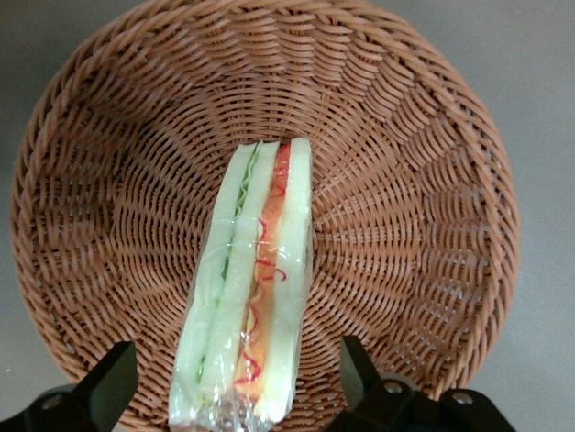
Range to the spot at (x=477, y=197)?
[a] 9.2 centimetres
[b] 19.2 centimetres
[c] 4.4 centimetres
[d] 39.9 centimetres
b
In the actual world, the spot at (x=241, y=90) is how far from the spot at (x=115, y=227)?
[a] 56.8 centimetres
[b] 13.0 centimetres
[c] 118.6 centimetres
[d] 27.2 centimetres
b
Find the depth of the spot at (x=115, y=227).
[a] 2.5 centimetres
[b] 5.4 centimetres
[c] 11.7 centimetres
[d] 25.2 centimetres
d
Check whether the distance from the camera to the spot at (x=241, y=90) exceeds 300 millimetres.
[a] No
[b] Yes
a
